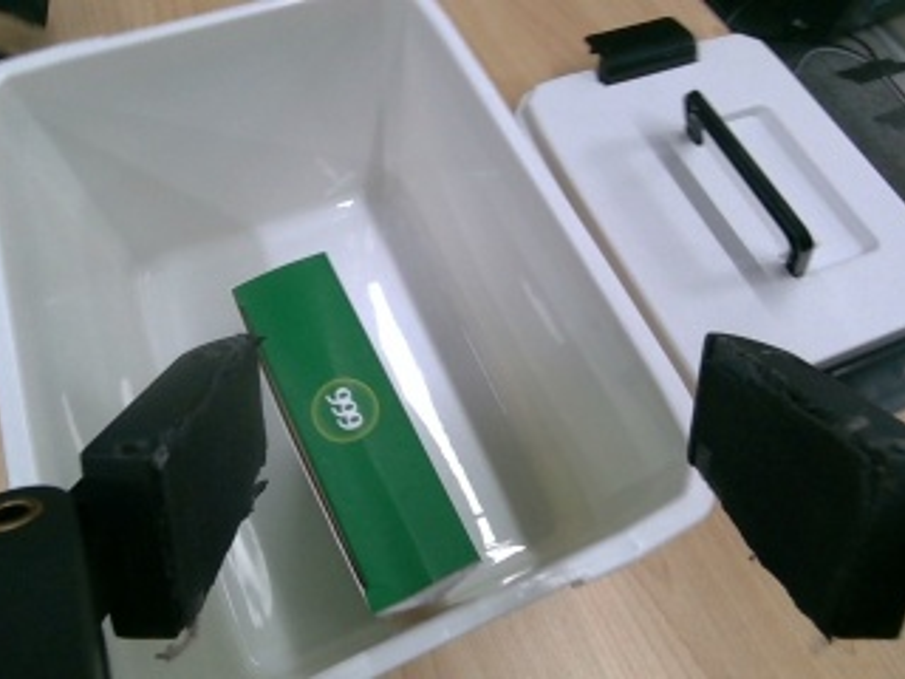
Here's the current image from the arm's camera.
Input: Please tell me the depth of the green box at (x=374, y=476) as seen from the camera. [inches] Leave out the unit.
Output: 5.7
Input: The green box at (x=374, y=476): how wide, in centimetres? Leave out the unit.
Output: 2.7
